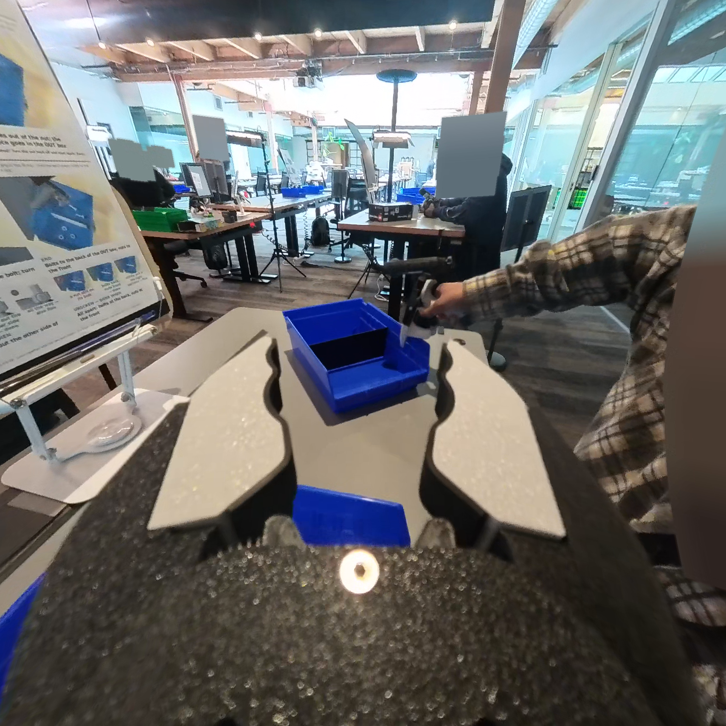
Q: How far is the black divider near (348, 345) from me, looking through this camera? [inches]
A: 26.6 inches.
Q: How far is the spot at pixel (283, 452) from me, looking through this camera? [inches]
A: 2.9 inches.
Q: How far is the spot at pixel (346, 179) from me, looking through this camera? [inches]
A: 148.1 inches.
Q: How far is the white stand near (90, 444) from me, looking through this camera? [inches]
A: 18.8 inches.
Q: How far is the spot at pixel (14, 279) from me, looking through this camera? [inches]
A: 13.6 inches.
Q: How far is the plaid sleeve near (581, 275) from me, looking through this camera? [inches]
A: 18.0 inches.
